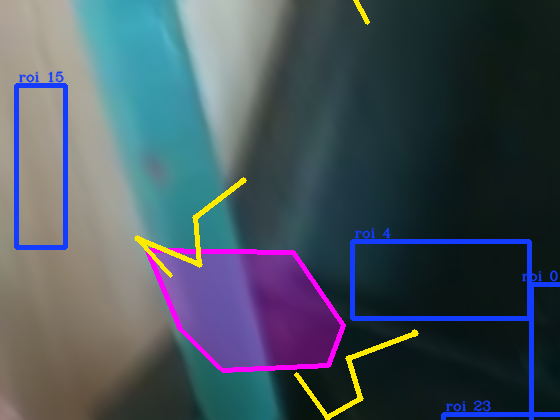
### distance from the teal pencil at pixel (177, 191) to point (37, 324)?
9cm

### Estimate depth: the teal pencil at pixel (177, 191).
6cm

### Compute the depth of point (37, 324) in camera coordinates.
14cm

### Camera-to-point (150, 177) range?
6cm

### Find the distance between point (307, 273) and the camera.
15cm

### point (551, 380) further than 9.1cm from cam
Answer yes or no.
yes

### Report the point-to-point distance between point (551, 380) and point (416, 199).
4cm

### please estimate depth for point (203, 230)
7cm

